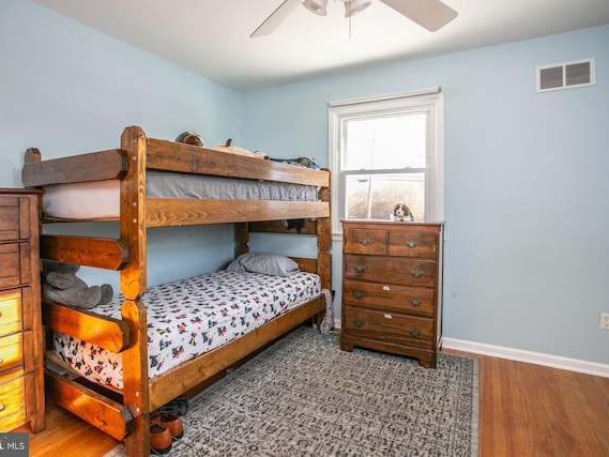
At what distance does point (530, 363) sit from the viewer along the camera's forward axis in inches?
106

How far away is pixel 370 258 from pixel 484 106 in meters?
1.43

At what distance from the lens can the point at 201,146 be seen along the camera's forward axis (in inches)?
76.6

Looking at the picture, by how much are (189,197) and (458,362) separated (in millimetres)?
2201

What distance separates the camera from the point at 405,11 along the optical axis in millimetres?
1673

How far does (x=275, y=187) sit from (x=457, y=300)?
5.58 ft

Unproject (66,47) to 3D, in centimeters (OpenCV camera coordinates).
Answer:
(-148, -113, 225)

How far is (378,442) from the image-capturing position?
5.76ft

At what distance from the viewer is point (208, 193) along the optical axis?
1.91 m

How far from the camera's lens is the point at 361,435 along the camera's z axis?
1.81 meters

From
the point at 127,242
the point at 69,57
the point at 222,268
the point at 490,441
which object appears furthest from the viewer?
the point at 222,268

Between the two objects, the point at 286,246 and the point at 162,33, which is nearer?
the point at 162,33

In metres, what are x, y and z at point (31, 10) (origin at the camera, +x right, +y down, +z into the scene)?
(-1.57, -1.26, 2.07)

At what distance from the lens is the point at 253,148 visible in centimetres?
376

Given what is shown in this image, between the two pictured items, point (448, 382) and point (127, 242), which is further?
point (448, 382)

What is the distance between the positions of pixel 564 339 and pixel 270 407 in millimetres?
2111

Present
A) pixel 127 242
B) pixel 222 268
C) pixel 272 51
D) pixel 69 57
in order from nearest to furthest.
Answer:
1. pixel 127 242
2. pixel 69 57
3. pixel 272 51
4. pixel 222 268

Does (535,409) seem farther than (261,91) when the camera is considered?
No

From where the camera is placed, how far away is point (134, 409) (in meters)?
1.56

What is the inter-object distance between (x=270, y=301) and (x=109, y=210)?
4.09 ft

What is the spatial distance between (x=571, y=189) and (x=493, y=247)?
62 cm

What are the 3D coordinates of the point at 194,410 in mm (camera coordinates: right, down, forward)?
(-609, 1002, 2004)

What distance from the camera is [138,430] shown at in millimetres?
1563
